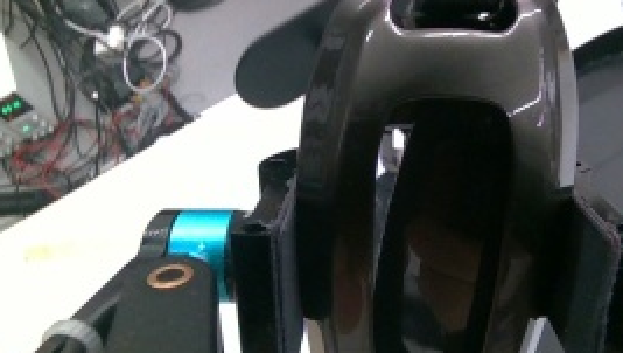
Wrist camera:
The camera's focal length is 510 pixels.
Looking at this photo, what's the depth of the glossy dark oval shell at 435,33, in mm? Looks like 74 mm.
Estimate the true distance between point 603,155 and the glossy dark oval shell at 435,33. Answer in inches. I get 10.3 in.
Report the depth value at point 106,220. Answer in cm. That's 37.0 cm.
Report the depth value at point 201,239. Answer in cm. I'd say 8.1 cm.
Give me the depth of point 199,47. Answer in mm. Estimated at 1306 mm.
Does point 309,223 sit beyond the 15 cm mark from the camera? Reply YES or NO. NO
